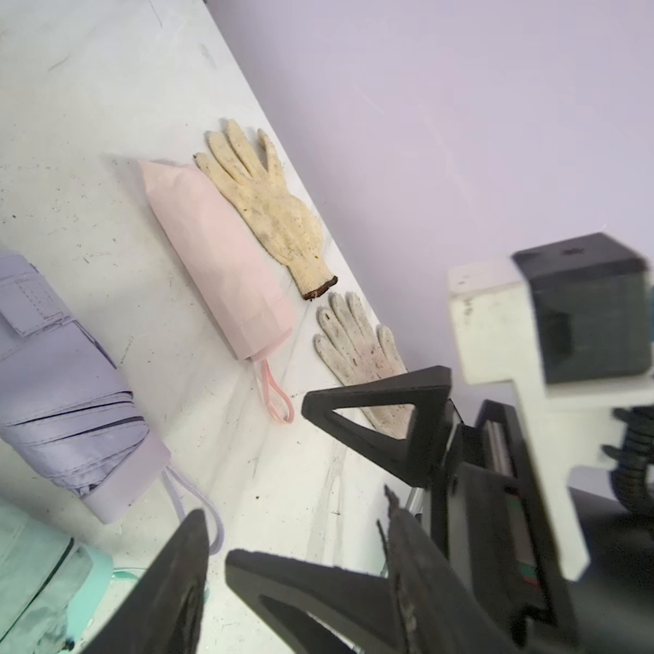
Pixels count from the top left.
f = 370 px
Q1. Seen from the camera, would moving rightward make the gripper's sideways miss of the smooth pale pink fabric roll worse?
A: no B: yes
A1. B

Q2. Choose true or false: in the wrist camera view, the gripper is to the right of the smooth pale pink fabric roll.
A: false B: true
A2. B

